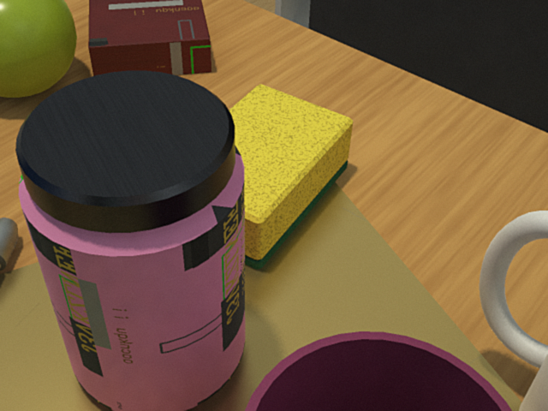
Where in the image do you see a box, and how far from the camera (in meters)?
(149, 36), 0.447 meters

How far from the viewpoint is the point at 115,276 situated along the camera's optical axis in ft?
0.712

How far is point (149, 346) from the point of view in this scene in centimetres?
24.4

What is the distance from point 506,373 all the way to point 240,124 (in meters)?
0.179

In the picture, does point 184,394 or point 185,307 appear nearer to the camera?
point 185,307

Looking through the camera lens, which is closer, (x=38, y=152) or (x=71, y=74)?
(x=38, y=152)

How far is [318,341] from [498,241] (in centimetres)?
8.5

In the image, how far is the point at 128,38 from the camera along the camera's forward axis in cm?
44.5

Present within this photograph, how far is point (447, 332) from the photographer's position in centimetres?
31.8

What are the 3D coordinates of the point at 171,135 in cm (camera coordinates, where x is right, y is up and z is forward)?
(-3.3, 2.2, 22.1)

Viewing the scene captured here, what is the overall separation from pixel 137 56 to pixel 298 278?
198mm

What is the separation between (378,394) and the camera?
9.54 inches

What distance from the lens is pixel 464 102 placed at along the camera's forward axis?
1.475 ft

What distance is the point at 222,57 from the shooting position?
1.575 ft

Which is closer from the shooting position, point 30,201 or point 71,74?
point 30,201

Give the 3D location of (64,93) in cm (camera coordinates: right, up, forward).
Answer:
(-7.1, 3.8, 23.6)

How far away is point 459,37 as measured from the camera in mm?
759

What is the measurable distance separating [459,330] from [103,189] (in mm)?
189
